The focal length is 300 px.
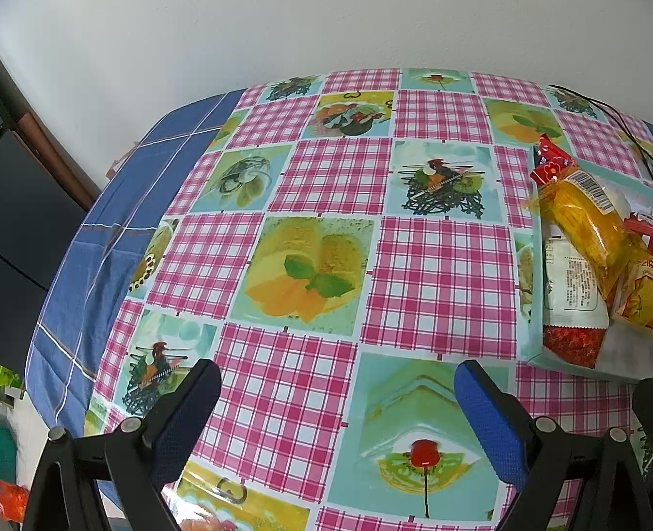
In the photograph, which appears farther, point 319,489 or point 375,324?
point 375,324

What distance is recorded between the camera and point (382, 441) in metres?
0.17

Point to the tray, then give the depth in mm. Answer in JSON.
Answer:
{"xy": [538, 256], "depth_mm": 190}

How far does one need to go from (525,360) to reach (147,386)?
335 millimetres

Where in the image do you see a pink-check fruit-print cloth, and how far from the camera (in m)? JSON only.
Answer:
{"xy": [328, 247], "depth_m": 0.271}

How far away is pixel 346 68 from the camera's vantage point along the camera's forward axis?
1.484ft

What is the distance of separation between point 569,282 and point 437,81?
0.37 meters

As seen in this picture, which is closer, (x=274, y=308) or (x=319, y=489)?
(x=319, y=489)

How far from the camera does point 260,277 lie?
271 mm

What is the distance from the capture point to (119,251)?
1.176 ft

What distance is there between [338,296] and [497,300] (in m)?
0.13

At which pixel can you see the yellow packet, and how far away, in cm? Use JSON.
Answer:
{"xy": [584, 215], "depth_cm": 15.5}

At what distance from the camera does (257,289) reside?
26.4cm

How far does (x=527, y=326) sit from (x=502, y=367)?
0.133 feet

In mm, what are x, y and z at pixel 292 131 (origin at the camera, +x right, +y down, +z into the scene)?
(-48, -187, 383)

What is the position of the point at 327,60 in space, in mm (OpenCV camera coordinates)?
(-1, -373, 449)

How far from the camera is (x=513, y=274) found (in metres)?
0.21

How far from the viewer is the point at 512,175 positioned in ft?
0.88

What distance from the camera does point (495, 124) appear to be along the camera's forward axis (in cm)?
30.6
